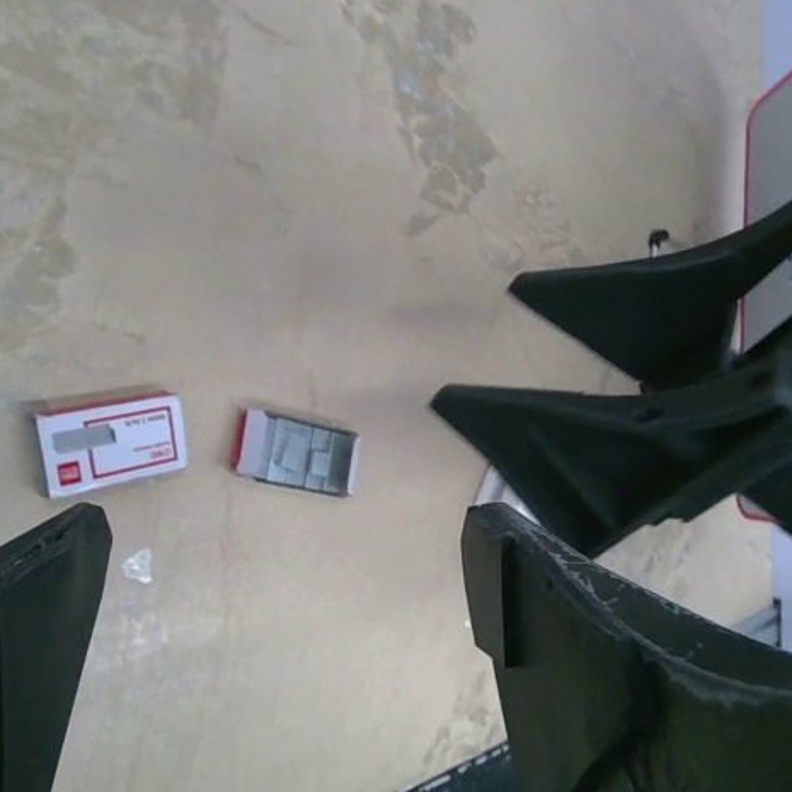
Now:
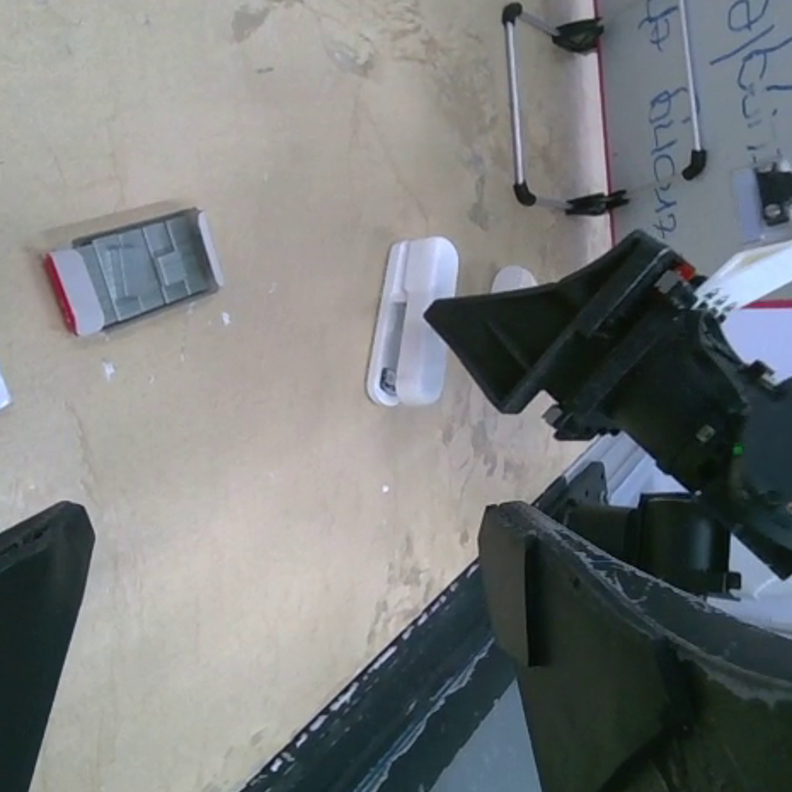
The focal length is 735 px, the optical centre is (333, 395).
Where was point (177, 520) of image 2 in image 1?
[283, 593]
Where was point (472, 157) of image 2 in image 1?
hidden
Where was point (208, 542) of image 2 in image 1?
[303, 620]
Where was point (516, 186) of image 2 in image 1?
hidden
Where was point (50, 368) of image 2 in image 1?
[218, 449]
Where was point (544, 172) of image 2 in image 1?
hidden
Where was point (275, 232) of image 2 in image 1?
[410, 383]
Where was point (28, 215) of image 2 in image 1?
[230, 338]
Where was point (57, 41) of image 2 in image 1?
[278, 224]
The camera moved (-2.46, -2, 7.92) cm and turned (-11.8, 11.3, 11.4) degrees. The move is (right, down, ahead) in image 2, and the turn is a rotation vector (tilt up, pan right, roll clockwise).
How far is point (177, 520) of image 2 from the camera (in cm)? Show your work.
Same point in image 1: (283, 593)
Lens distortion: small
Without the rotation = (283, 593) rotated by (11.8, -11.3, -11.4) degrees = (164, 461)
Disparity in y = 461 - 520 = -59 px
Pixels from centre = 461 - 395 = 66 px
Depth = (focal length * move down - pixels from centre * move ahead) / disparity = (735 * (-2) - 66 * 7.92) / (-59) = (-1470 - 522.72) / (-59) = -1992.72 / (-59) = 33.8 cm
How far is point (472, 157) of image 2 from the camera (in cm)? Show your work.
Same point in image 1: hidden, so can't triangulate
Estimated depth ≈ 54.3 cm
